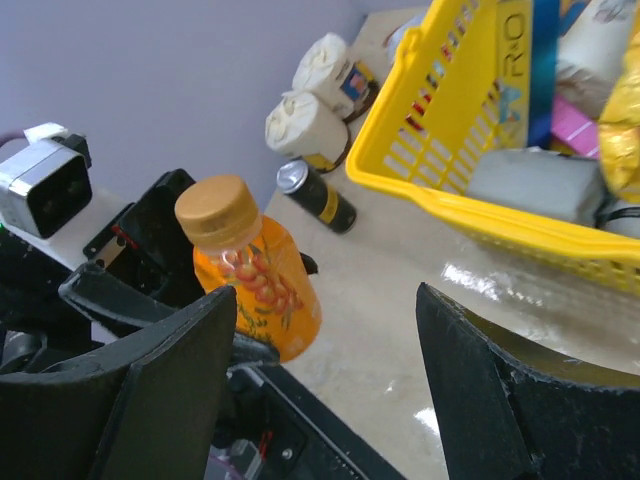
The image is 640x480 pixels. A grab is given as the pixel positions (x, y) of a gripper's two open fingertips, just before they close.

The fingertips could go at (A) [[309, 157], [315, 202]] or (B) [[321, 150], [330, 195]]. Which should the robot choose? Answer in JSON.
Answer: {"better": "A", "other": "slips"}

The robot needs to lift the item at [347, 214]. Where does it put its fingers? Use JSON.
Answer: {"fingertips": [[289, 206], [318, 163]]}

